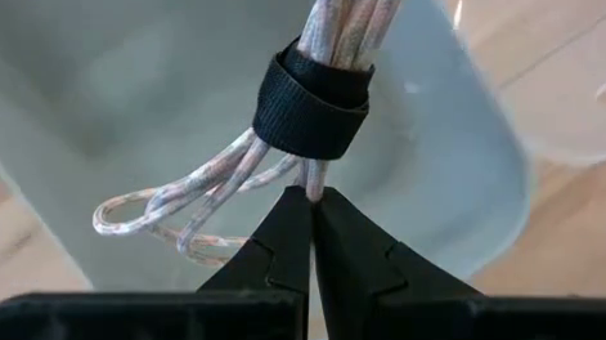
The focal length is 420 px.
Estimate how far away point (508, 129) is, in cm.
20.6
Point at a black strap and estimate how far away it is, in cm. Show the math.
Position in the image: (313, 103)
Edge pixels: (261, 83), (362, 122)
Size in pixels = sqrt((362 - 261)^2 + (122 - 83)^2) = 108 px
Real size ≈ 2.3 cm
Depth = focal length * real size / size in pixels = 420 * 2.3 / 108 = 8.9 cm
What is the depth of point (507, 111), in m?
0.205
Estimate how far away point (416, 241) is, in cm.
20.8
